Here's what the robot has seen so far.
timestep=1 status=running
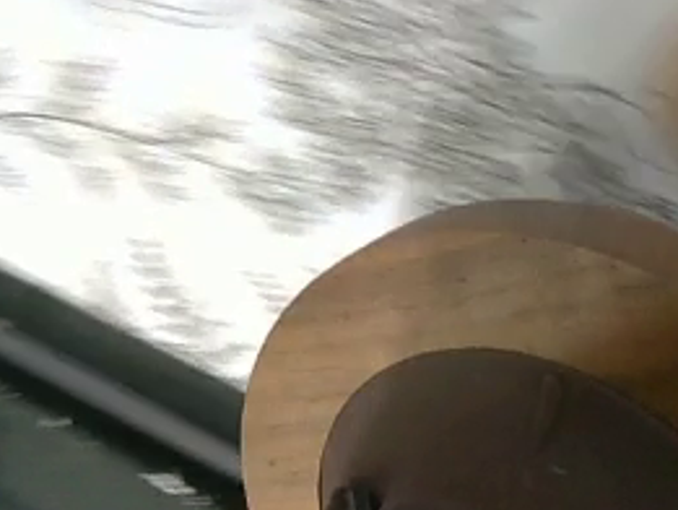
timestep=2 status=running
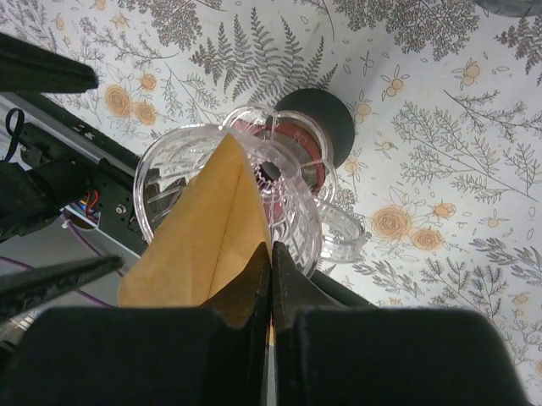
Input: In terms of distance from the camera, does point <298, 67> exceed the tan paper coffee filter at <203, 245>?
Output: yes
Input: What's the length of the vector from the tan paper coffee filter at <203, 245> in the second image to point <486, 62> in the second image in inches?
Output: approximately 11 in
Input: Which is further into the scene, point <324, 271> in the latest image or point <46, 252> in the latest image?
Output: point <46, 252> in the latest image
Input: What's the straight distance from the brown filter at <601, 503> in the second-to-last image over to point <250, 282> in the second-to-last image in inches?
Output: approximately 5 in
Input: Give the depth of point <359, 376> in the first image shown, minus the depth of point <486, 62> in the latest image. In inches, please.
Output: -6 in
